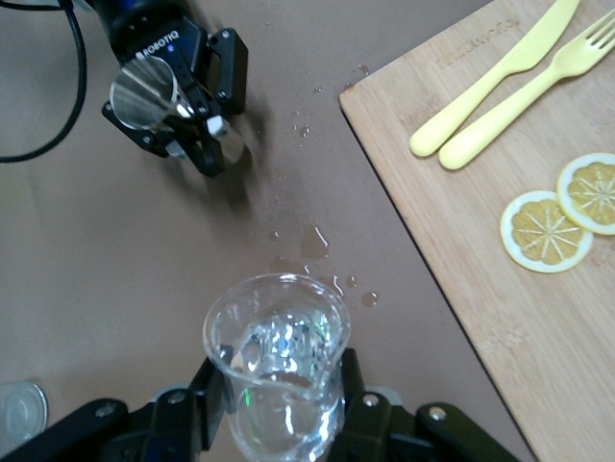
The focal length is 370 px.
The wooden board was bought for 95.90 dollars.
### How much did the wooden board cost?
The wooden board cost 95.90 dollars.

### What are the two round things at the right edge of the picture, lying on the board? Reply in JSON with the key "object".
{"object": "lemon slices"}

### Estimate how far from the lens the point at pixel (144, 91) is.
23.2 cm.

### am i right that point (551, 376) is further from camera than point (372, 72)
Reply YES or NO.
NO.

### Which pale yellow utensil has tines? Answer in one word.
Fork

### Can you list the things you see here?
There are a clear glass, a robot gripper holding a shiny metal cup-like object, a wooden board with a yellow knife, a yellow fork and two lemon slices, a clear round object, a dark cable and some spilled liquid.

